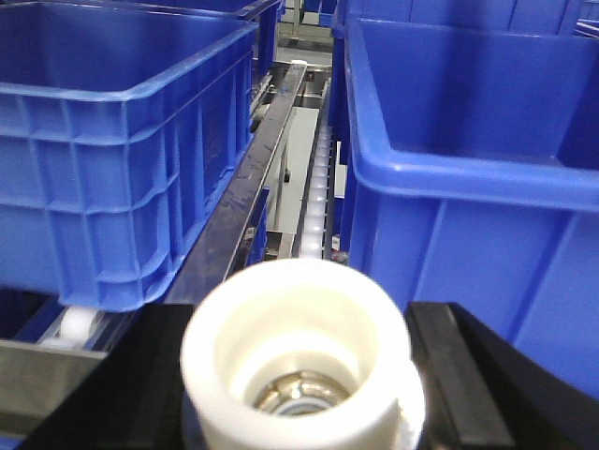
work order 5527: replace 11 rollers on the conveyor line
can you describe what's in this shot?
two big blue plastic bins sit on either side of a metal conveyor-like track, with a round white part with a metallic center up close at the bottom.
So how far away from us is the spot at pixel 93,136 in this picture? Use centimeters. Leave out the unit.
28.6
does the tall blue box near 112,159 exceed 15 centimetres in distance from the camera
Yes
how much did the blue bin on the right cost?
can't tell from a photo.
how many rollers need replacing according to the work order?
the work order says 11 rollers need replacing.
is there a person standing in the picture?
no, there's nobody in view.
